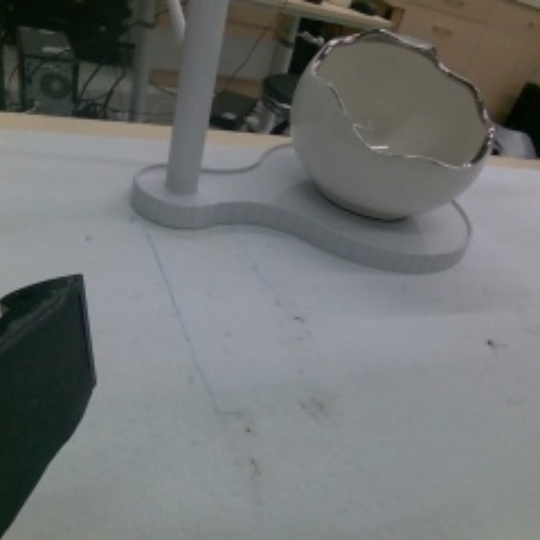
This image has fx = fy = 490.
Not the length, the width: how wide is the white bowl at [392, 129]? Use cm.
Maybe 12.9 centimetres.
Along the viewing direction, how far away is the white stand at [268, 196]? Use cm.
That's 32.9 centimetres.
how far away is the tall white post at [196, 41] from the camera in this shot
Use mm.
Maybe 256 millimetres.
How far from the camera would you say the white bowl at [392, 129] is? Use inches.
It's roughly 14.9 inches from the lens.
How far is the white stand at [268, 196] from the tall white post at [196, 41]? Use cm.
Approximately 10.8 centimetres.
